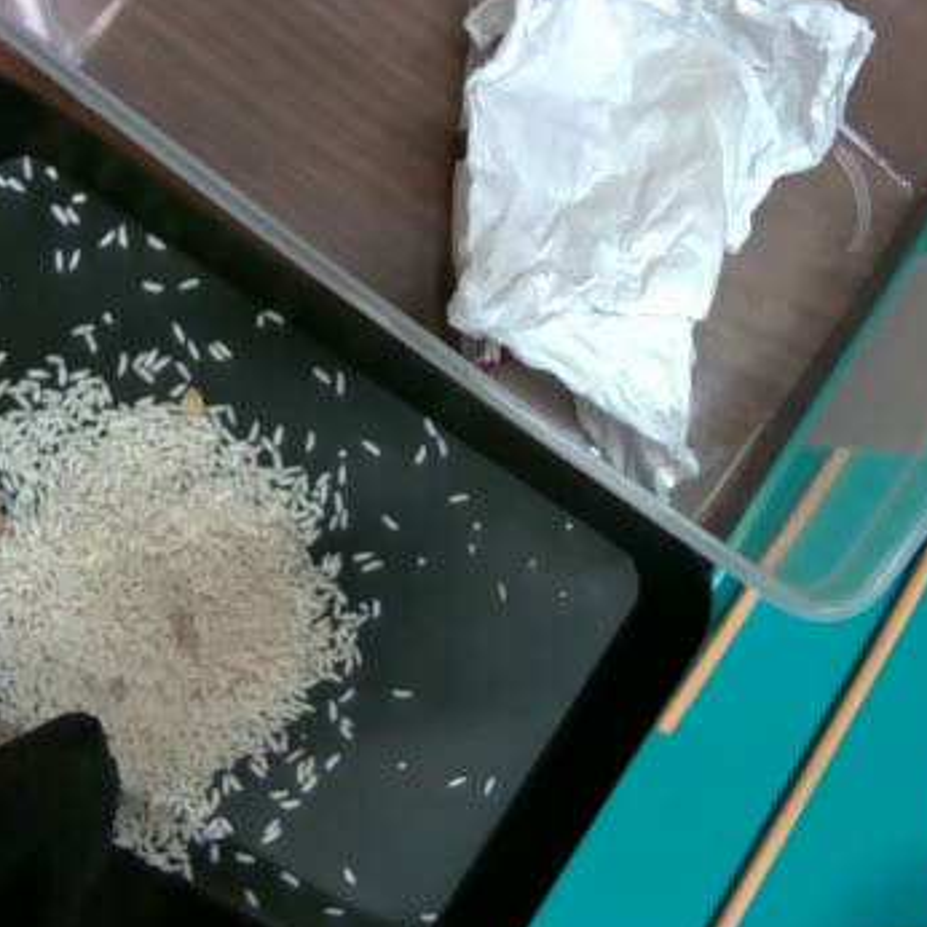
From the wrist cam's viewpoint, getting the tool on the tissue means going up.
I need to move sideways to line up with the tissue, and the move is 4 cm right.
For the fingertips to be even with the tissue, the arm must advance 21 cm.
